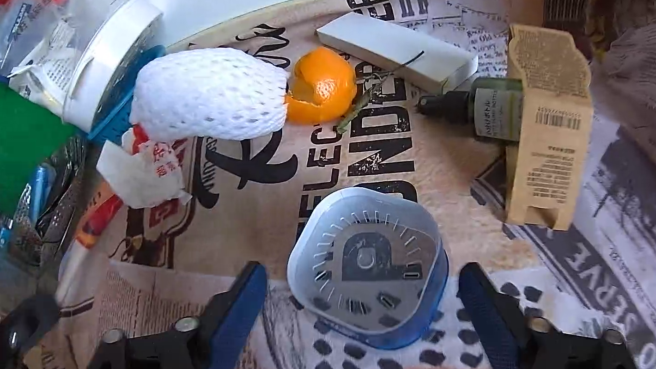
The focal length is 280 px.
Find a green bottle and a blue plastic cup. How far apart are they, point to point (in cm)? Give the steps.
Green bottle: pixel (489, 109), depth ~ 14.2 cm
Blue plastic cup: pixel (367, 280), depth ~ 12.8 cm
Gap in the image plane ~ 11.1 cm
Depth gap = 14.2 - 12.8 = 1.4 cm
Distance = sqrt(gap in the image plane**2 + depth gap**2) = sqrt(11.1**2 + 1.4**2) = 11.2 cm
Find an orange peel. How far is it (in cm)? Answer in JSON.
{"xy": [323, 86], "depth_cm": 16.7}
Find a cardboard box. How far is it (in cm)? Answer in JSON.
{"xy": [549, 128], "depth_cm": 10.6}
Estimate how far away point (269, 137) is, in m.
0.198
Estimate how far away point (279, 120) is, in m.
0.167
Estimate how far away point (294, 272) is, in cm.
13.1
